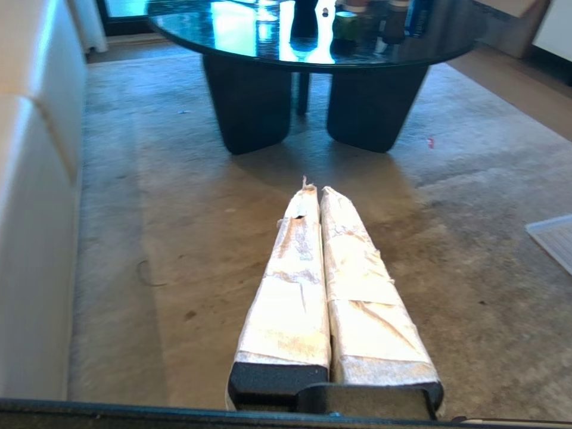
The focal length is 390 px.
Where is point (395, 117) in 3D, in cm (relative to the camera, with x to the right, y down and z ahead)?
(34.5, -30.9, 123.0)

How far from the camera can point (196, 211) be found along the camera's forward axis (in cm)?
109.3

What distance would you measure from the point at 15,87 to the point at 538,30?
219.6 centimetres

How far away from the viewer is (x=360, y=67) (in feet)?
2.612

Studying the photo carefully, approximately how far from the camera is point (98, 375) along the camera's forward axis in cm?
74.6

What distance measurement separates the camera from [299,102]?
150.1cm

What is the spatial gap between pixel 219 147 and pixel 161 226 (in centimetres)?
40.3

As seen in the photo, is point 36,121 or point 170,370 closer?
point 36,121

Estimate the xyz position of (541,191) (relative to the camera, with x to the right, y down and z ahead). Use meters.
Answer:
(0.808, -0.072, 1.220)

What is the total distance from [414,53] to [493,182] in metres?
0.599

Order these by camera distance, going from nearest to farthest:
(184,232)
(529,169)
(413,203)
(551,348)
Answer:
(551,348) → (184,232) → (413,203) → (529,169)

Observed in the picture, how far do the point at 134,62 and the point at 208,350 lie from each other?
1569 mm

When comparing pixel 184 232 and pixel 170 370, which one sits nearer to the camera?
pixel 170 370

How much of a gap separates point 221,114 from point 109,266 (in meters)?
0.544

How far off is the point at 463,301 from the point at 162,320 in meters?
0.692

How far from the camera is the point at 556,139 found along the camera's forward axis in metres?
1.458

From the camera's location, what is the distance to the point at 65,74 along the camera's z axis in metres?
0.988

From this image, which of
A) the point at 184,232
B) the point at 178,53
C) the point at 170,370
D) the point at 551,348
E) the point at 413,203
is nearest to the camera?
the point at 170,370

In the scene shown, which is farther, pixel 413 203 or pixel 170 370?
pixel 413 203

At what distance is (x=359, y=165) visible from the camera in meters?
1.283

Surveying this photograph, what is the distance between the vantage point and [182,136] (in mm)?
1383

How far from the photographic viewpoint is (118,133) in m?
1.383

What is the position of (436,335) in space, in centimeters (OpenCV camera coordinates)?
(32.6, 26.5, 83.5)
